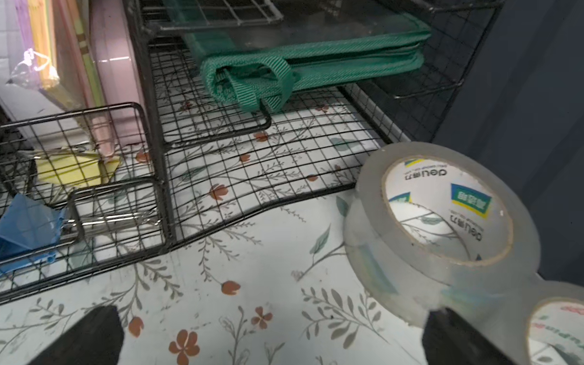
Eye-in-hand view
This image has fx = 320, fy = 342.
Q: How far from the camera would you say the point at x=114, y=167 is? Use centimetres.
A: around 24.9 cm
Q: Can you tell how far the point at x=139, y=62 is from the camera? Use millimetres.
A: around 126 mm
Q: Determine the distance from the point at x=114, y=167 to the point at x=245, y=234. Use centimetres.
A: around 11.5 cm
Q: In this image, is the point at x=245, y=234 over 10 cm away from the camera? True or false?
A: true
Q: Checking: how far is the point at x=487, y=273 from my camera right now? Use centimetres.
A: around 19.3 cm
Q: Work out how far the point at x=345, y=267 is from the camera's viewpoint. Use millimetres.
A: around 238 mm
